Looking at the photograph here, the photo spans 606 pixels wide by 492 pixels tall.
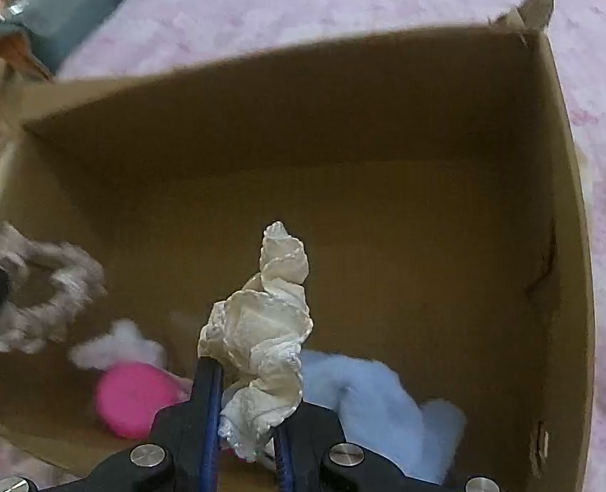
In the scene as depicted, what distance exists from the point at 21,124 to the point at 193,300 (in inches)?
6.20

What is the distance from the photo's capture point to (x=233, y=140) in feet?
0.798

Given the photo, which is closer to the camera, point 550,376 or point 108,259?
point 550,376

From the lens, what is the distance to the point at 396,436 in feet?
0.494

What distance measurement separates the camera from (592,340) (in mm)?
107

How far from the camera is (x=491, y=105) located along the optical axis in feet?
0.609

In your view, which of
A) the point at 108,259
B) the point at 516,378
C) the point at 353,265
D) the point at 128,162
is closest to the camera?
the point at 516,378

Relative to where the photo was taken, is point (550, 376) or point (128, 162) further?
point (128, 162)

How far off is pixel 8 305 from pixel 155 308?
12.0 centimetres

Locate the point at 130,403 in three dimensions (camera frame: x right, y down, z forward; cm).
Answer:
(-9.4, 8.8, 21.8)

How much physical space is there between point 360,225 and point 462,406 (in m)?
0.113

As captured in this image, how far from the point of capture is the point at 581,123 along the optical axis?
0.310 metres

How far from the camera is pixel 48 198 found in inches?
9.63

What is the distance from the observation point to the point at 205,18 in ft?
1.876

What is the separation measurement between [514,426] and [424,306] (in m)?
0.078

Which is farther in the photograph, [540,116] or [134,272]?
[134,272]

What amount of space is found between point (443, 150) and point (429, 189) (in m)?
0.024

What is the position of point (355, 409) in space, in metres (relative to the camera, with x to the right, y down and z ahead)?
(0.021, 0.061, 0.156)

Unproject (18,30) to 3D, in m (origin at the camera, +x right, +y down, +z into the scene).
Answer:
(-0.352, -0.285, 0.426)

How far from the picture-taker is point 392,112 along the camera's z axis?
204mm

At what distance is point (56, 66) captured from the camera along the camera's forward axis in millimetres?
489

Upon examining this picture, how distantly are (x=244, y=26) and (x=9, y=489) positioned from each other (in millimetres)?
608

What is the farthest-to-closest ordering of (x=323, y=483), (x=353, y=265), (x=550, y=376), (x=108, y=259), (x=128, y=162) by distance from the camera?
(x=108, y=259), (x=128, y=162), (x=353, y=265), (x=550, y=376), (x=323, y=483)
